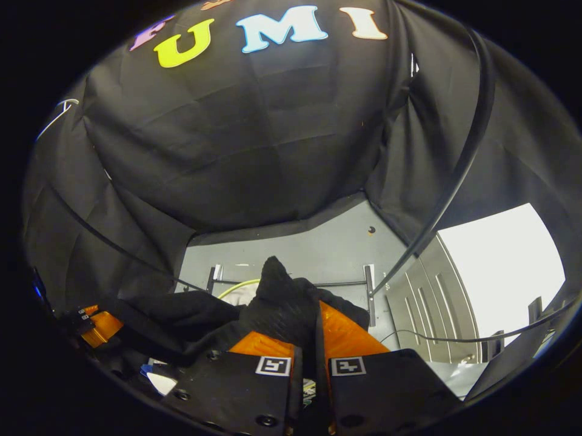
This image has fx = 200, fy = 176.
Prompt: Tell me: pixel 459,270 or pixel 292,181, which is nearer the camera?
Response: pixel 459,270

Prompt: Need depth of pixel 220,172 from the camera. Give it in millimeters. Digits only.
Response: 879

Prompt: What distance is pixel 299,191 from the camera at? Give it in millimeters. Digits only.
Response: 1043

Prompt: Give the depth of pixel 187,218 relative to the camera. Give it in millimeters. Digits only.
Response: 1060

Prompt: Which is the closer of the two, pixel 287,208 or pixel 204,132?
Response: pixel 204,132

